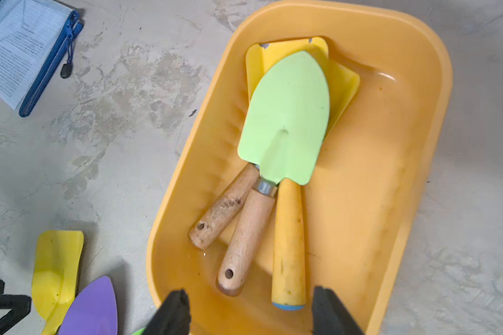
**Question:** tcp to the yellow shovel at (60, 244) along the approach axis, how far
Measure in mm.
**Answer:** Around 190 millimeters forward.

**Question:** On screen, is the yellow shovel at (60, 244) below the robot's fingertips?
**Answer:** No.

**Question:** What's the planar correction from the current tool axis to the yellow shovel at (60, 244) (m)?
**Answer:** Move 0.213 meters to the left and 0.166 meters down.

